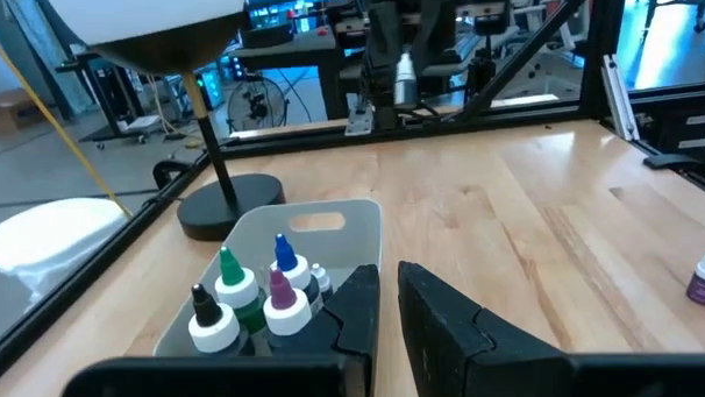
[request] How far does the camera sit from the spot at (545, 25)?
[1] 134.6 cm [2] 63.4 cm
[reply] 2
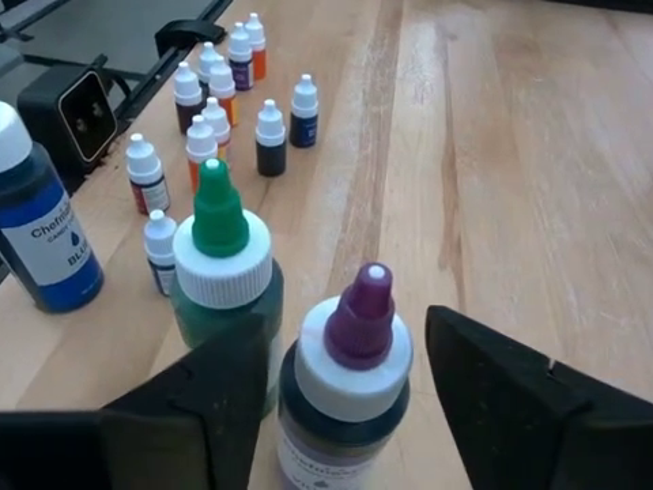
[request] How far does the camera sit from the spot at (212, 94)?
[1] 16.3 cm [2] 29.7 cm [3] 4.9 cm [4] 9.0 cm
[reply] 2
